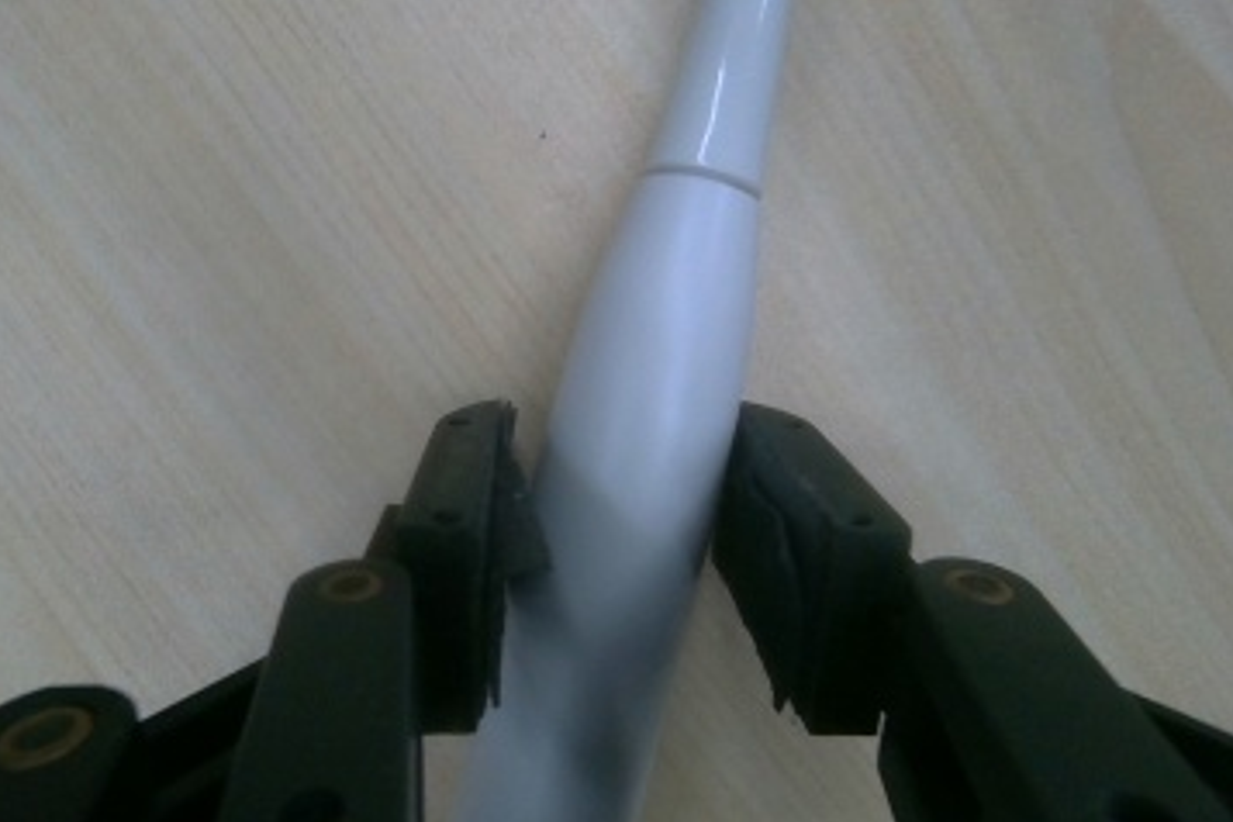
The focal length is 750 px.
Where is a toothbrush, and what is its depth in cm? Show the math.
Pixel: (644, 419)
Edges: (556, 394), (730, 436)
Apparent span = √((730 - 556)² + (436 - 394)²) = 179 px
True span ≈ 2.1 cm
Distance from the camera = focal length · true span / apparent span = 750 · 2.1 / 179 = 8.8 cm
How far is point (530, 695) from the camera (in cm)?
8.6
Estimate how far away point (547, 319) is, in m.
0.12
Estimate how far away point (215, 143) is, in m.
0.11
